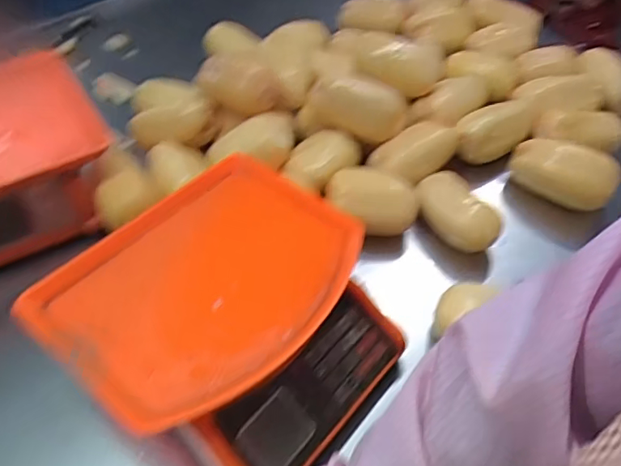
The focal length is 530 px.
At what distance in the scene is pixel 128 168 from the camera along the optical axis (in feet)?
2.228

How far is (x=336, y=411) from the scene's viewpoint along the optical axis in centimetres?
51.5

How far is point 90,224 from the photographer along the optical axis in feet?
2.178

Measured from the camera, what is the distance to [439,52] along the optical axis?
877 mm

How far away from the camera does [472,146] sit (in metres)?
0.768

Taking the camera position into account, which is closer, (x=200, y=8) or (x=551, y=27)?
(x=551, y=27)

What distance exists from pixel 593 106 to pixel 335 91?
16.78 inches

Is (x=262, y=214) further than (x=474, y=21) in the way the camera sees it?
No

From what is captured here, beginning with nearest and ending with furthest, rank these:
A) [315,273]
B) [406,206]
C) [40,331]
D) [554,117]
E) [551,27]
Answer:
1. [40,331]
2. [315,273]
3. [406,206]
4. [554,117]
5. [551,27]

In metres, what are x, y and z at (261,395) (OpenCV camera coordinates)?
(-0.045, 0.149, 0.481)

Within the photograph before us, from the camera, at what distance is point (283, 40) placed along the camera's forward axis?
0.856 meters

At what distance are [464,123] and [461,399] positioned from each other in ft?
1.667

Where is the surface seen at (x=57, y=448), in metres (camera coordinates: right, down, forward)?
(-0.485, 0.412, 1.009)

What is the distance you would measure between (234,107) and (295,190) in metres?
0.218

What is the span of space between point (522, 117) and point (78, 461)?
101.2 centimetres

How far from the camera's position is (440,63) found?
848 mm

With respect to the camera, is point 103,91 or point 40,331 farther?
point 103,91

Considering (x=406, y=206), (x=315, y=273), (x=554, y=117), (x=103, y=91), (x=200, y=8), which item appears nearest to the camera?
(x=315, y=273)

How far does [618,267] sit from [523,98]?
1.961 ft

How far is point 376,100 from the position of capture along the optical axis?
731mm

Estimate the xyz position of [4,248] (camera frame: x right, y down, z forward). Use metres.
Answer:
(-0.363, 0.018, 0.634)

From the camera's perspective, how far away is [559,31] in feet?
3.305

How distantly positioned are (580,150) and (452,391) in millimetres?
521
